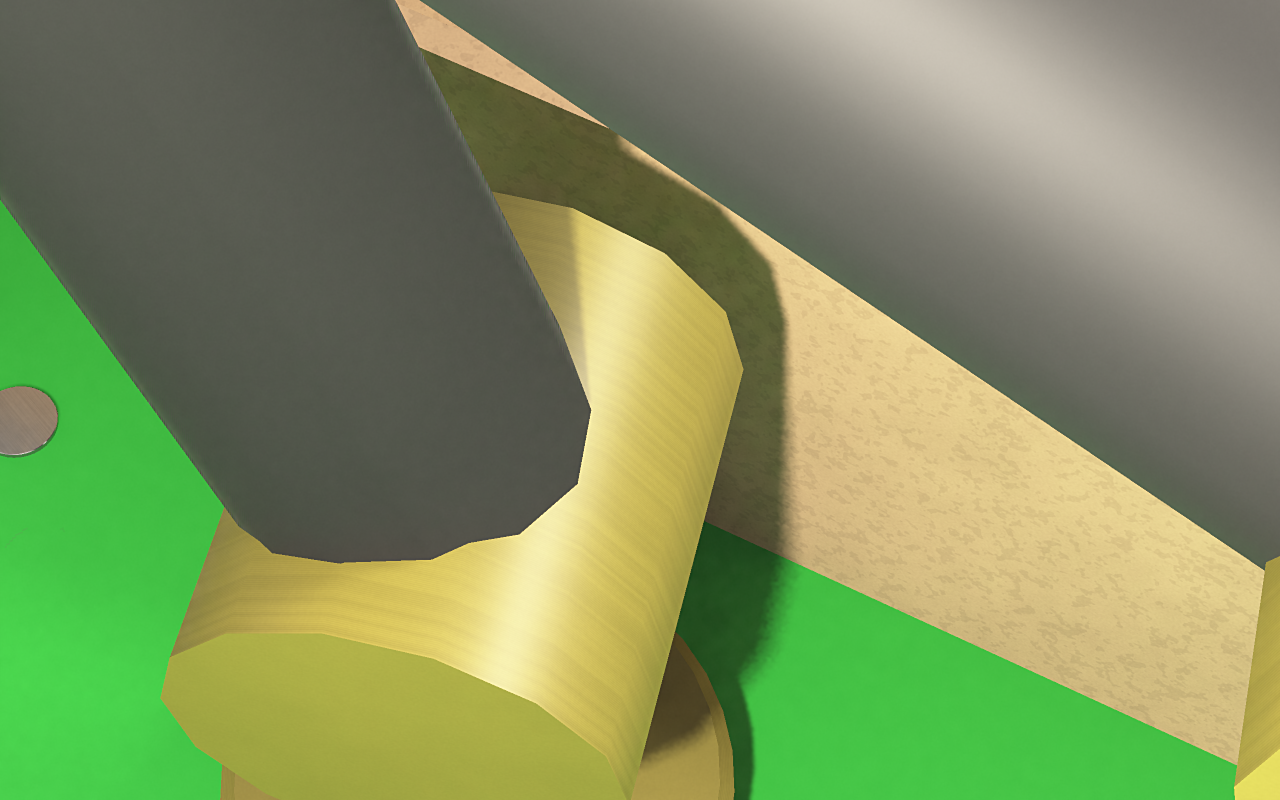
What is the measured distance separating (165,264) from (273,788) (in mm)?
185

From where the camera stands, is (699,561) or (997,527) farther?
(699,561)

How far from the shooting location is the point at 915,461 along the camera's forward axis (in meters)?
0.74

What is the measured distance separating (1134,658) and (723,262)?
0.543 feet

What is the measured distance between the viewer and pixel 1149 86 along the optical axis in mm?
322

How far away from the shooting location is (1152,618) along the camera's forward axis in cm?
75.0

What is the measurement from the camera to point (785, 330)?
0.72 m

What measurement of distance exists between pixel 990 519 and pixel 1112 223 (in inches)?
16.81

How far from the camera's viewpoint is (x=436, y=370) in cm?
53.6

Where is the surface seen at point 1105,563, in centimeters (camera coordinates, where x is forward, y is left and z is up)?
(73.9, -12.2, -4.3)

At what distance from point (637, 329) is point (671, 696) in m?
0.17

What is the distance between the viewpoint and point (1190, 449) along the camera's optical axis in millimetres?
342

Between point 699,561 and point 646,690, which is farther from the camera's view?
point 699,561

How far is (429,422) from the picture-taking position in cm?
54.3

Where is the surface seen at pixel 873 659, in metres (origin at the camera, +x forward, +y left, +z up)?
(0.805, -0.066, -0.074)

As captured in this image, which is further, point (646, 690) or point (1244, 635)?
point (1244, 635)

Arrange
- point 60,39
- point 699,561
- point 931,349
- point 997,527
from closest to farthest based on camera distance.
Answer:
point 60,39 → point 931,349 → point 997,527 → point 699,561

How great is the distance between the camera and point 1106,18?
322 millimetres

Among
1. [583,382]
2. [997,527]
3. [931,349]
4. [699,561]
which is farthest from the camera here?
[699,561]

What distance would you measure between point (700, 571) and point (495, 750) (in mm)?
233

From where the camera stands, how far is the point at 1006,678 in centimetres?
80.3

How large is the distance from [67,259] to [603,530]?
0.462ft

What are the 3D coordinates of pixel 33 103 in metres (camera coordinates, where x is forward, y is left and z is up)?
(0.457, 0.098, 0.048)
